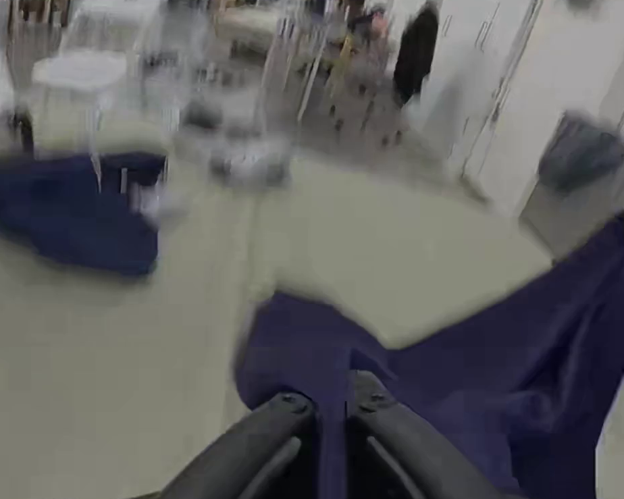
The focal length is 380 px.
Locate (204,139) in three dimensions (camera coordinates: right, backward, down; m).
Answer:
(-0.229, -0.775, -0.230)

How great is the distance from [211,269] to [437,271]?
17.50 inches

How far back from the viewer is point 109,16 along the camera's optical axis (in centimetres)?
140.4

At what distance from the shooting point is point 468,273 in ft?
2.520

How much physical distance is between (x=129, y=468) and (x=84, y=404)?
8.1 centimetres

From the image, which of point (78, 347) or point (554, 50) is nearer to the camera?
point (78, 347)

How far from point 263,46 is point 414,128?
2082 millimetres

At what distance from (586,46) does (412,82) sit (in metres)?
1.387

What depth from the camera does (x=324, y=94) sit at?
3.774 metres

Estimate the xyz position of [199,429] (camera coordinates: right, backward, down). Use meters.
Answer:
(-0.115, -0.357, 0.184)

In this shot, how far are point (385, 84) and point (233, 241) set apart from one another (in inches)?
107.01

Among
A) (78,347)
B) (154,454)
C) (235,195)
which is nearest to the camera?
(154,454)

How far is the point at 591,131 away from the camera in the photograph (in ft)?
2.695

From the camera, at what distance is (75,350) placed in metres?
0.372

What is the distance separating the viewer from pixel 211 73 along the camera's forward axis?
3.389 m

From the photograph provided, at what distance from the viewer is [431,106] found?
343.9cm

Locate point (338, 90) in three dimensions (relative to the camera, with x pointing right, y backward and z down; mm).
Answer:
(262, -3696, -1617)

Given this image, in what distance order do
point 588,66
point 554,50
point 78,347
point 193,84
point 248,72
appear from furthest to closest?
point 248,72 → point 193,84 → point 554,50 → point 588,66 → point 78,347

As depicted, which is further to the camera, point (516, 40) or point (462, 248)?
point (516, 40)

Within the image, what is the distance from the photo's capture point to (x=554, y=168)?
35.05 inches

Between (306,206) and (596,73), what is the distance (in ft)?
5.858

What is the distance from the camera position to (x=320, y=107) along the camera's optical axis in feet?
11.178

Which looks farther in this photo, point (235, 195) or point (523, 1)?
point (523, 1)
